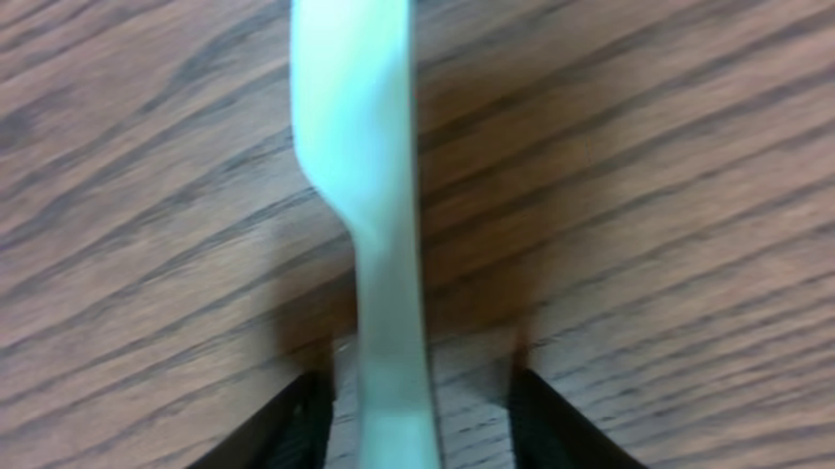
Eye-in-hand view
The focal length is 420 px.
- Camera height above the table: 82 mm
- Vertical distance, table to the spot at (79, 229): 0 mm
